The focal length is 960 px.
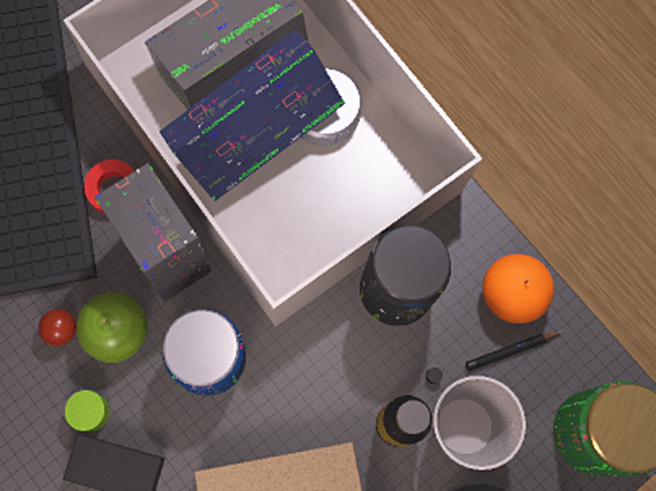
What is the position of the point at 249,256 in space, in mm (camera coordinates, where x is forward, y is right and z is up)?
(1067, -87, -12)

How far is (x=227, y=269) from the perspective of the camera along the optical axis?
3.495ft

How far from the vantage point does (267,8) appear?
3.455 ft

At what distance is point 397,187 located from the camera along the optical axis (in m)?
1.09

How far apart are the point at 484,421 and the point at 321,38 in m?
0.47

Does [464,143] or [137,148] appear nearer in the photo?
[464,143]

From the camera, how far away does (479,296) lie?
3.507ft

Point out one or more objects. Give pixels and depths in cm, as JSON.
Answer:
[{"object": "cylinder", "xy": [87, 412], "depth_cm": 99.4}, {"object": "jar", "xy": [404, 275], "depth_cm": 92.4}, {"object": "block", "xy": [114, 469], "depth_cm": 98.3}, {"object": "keyboard", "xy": [15, 117], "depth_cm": 108.2}]

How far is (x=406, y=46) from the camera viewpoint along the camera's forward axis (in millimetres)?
1962

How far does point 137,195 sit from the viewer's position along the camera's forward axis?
3.001 feet

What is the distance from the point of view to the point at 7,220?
3.448 feet

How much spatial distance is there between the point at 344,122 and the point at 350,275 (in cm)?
17.0

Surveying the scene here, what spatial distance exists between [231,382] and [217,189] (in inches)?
8.16

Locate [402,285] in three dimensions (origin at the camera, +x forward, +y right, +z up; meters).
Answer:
(0.922, 0.071, -0.038)

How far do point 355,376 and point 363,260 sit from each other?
0.12 metres

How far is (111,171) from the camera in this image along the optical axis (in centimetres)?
106.7
